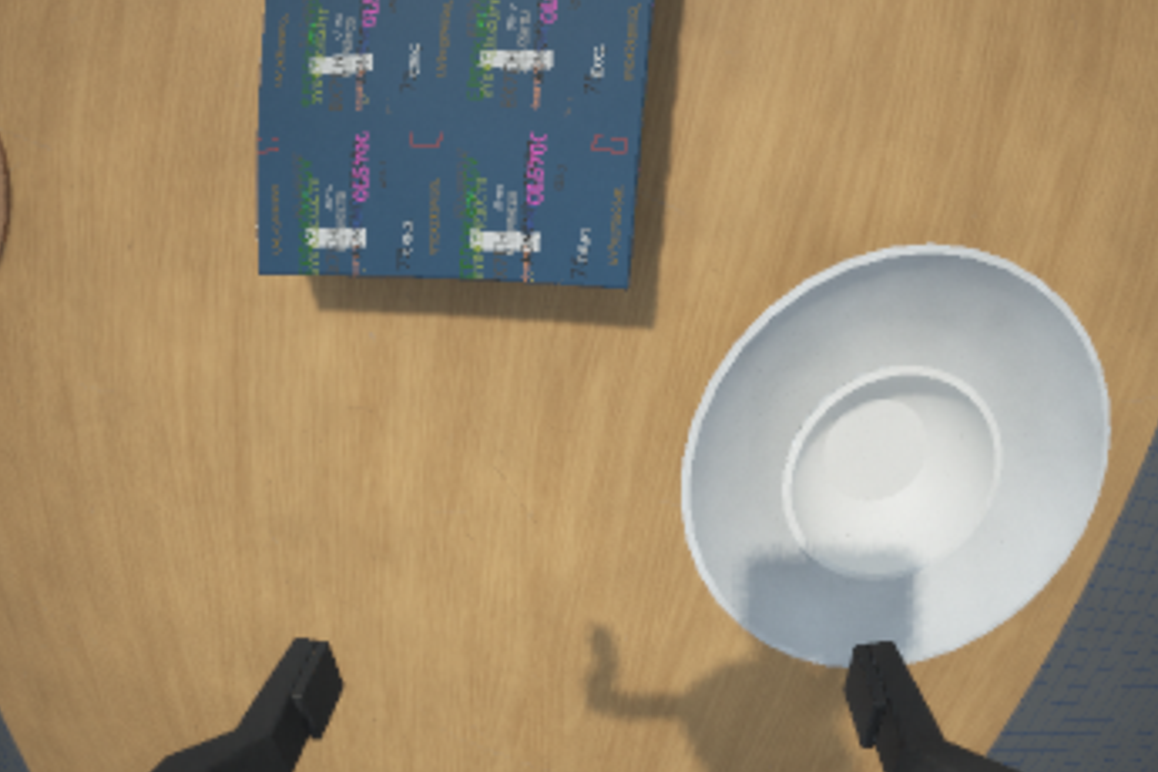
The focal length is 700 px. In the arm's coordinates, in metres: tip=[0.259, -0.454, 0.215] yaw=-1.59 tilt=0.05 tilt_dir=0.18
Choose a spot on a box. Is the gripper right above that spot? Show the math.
Box: pixel (458, 62)
Where the gripper would land: (618, 391)
Gap right in the image ≈ -0.046 m
Gap up in the image ≈ 0.121 m
Image right, in the arm's axes = (cos(yaw), sin(yaw)) = (cos(-1.59), sin(-1.59)) = (-0.019, -1.000)
Image up, in the arm's axes = (-sin(yaw), cos(yaw)) = (1.000, -0.019)
Move = gap right * image right + gap up * image up = -0.046 * (-0.019, -1.000) + 0.121 * (1.000, -0.019) = (0.122, 0.044) m
Goal = tip + move = (0.259, -0.454) + (0.122, 0.044) = (0.381, -0.410) m
Distance to move = sqrt(0.122^2 + 0.044^2) = 0.130 m
Lined up (within 0.02 m)? 0.130 >= 0.02, so no
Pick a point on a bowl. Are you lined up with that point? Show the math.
Bowl: pixel (854, 333)
Where the gripper would land: (618, 391)
Gap right in the image ≈ 0.088 m
Gap up in the image ≈ 0.025 m
Image right, in the arm's axes = (cos(yaw), sin(yaw)) = (cos(-1.59), sin(-1.59)) = (-0.019, -1.000)
Image up, in the arm's axes = (-sin(yaw), cos(yaw)) = (1.000, -0.019)
Move = gap right * image right + gap up * image up = 0.088 * (-0.019, -1.000) + 0.025 * (1.000, -0.019) = (0.023, -0.088) m
Goal = tip + move = (0.259, -0.454) + (0.023, -0.088) = (0.282, -0.542) m
Distance to move = sqrt(0.023^2 + (-0.088)^2) = 0.091 m
Lined up (within 0.02 m)? 0.091 >= 0.02, so no
